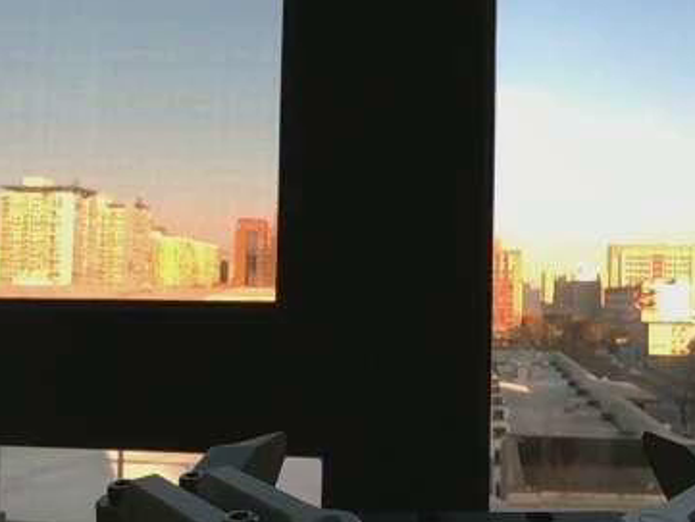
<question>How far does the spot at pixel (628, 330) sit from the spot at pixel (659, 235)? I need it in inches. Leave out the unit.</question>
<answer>5.0</answer>
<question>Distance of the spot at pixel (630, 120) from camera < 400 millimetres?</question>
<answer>No.</answer>
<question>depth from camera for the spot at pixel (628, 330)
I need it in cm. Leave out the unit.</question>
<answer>84.6</answer>
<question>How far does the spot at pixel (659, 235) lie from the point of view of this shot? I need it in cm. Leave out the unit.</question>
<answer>88.2</answer>
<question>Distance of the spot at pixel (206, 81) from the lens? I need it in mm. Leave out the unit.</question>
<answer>1021</answer>
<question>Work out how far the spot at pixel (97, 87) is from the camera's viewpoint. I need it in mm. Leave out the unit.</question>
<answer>1063</answer>
